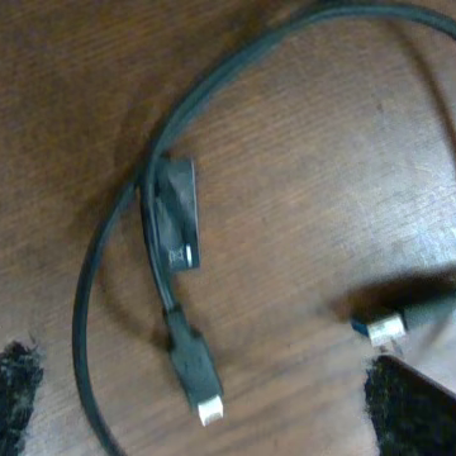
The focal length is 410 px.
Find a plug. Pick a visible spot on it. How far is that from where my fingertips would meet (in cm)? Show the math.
Where the fingertips would meet: at (205, 374), depth ≈ 9.5 cm
Plug: at (190, 356), depth ≈ 13.2 cm
Forward = object depth - fingertip depth = 13.2 - 9.5 = 3.7 cm
Right of the fingertips ≈ -0.5 cm
Down from the fingertips ≈ 0.7 cm
Total distance = √(forward² + right² + down²) = √(3.7² + (-0.5)² + 0.7²) = 3.8 cm
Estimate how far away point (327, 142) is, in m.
0.128
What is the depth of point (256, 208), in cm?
12.8
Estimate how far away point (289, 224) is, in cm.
13.1
